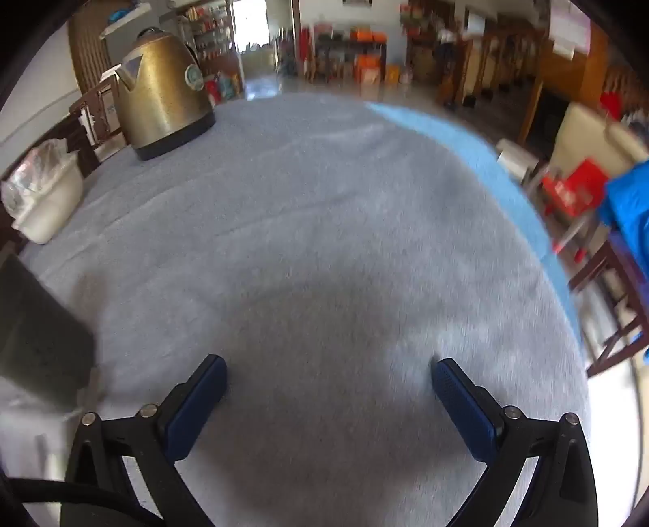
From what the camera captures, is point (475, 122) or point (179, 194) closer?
point (179, 194)

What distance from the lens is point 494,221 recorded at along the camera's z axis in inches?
6.03

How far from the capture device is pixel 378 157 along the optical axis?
20.7 centimetres

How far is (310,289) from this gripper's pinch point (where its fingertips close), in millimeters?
36

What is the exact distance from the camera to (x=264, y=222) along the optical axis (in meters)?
0.16

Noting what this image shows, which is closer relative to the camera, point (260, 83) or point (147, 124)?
point (147, 124)

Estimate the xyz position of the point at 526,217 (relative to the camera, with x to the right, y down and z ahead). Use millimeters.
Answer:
(179, -62, 167)

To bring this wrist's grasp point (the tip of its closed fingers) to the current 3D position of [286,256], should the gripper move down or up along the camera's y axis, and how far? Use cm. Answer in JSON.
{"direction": "up", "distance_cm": 5.4}

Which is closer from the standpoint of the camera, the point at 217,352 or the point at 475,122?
the point at 217,352

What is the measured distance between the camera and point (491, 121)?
62.94 inches

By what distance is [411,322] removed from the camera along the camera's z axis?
4.79 inches

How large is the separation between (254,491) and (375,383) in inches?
3.05

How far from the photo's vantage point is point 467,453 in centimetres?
8.5

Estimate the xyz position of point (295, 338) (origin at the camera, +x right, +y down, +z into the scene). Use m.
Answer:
(-0.016, 0.026, 0.120)

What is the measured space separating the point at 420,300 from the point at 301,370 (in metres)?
0.07

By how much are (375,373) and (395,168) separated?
172 millimetres

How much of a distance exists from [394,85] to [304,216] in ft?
12.63

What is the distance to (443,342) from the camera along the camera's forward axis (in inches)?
4.53

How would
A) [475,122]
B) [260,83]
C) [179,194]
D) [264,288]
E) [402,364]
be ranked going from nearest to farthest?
[402,364]
[264,288]
[179,194]
[475,122]
[260,83]

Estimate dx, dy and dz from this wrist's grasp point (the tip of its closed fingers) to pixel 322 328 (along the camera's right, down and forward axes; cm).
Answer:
(-0.4, -1.5, -0.7)

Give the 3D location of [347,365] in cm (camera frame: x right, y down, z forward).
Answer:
(0.9, 3.7, 11.2)

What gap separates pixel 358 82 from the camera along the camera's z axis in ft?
8.74

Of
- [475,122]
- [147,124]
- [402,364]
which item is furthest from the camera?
[475,122]

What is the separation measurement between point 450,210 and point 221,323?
6.71 inches

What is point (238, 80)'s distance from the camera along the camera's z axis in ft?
8.91

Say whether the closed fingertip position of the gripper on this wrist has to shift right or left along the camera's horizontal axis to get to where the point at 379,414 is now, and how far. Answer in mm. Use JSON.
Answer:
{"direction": "right", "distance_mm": 22}

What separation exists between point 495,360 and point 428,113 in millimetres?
2694
